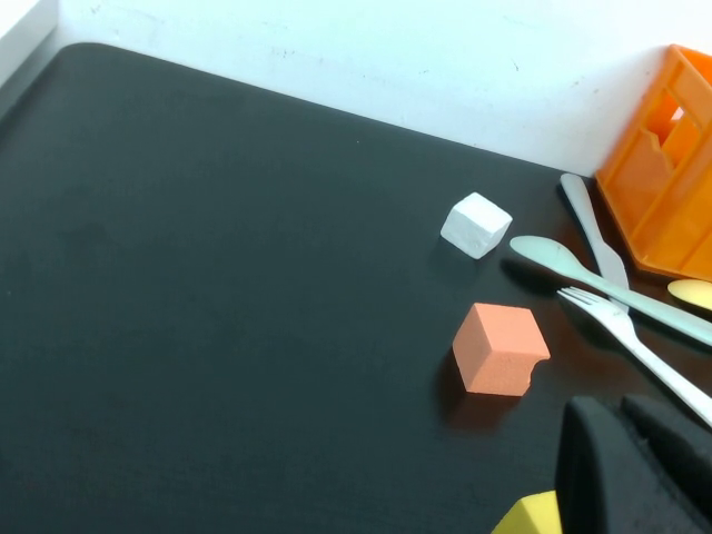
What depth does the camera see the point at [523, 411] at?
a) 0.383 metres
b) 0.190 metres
a)
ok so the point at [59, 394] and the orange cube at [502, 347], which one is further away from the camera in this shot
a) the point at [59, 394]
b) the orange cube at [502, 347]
b)
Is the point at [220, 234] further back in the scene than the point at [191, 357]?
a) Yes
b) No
a)
